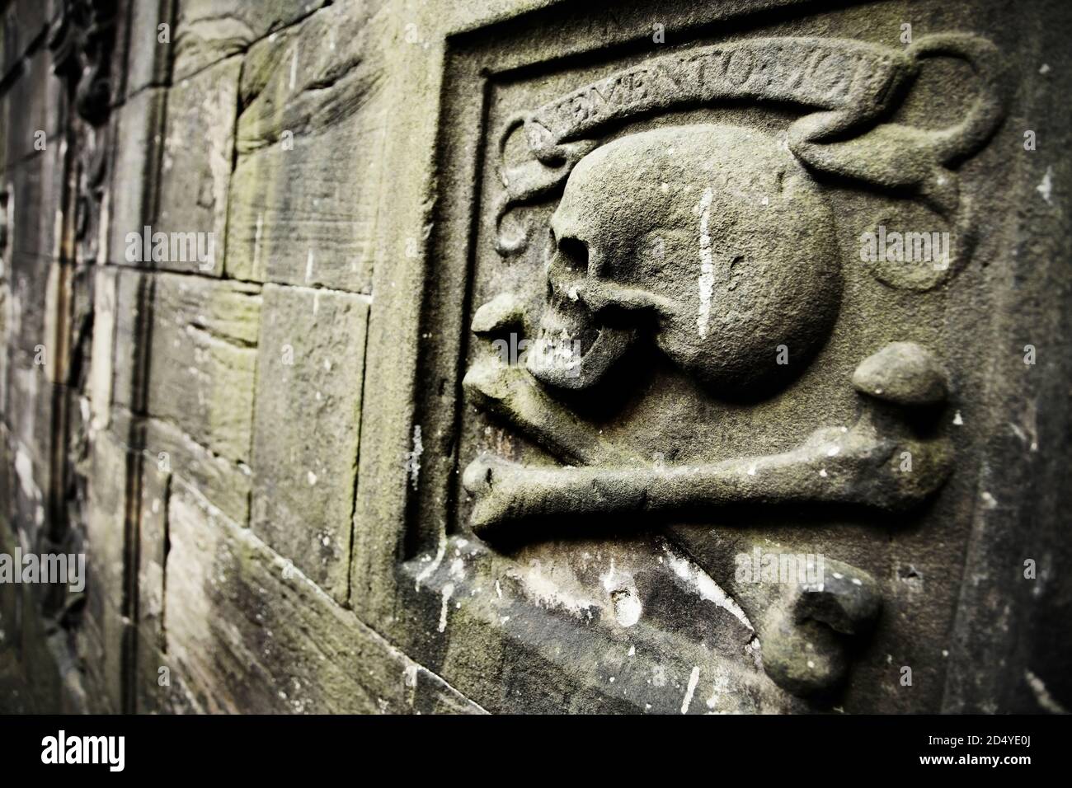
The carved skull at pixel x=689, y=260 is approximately 0.21 m in width.
